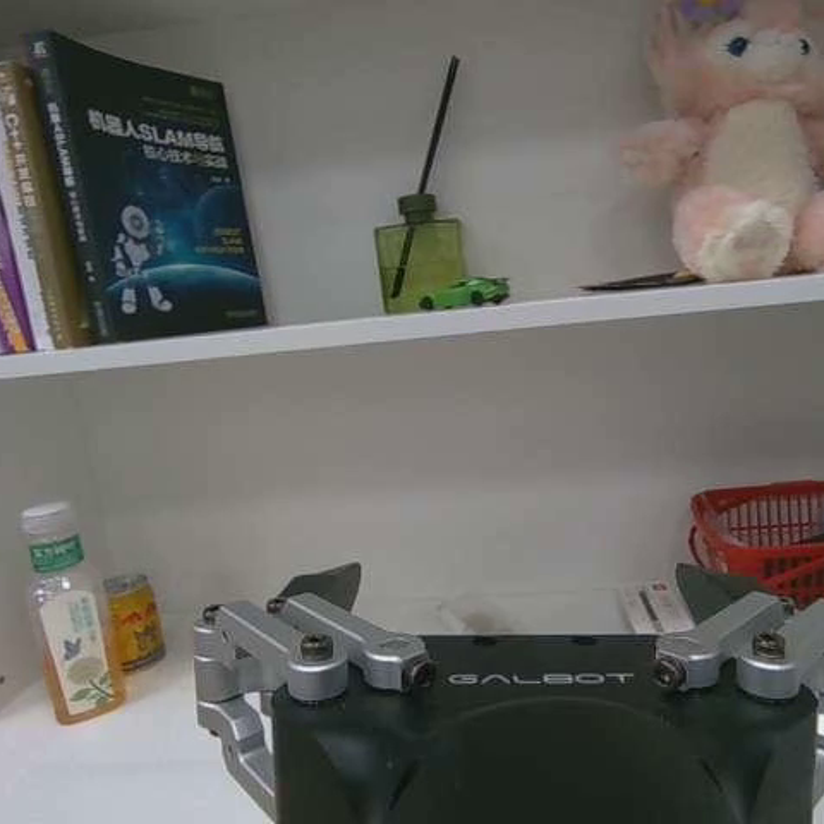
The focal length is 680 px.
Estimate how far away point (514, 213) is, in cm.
70.7
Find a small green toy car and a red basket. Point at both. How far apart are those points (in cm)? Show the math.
Small green toy car: pixel (476, 290), depth ≈ 54.2 cm
Red basket: pixel (793, 515), depth ≈ 73.3 cm
Gap across the image ≈ 40.0 cm
Depth gap = 73.3 − 54.2 = 19.1 cm
Distance = √(gap across the image² + depth gap²) = √(40.0² + 19.1²) = 44.3 cm
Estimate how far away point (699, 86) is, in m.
0.59
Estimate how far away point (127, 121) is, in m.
0.60
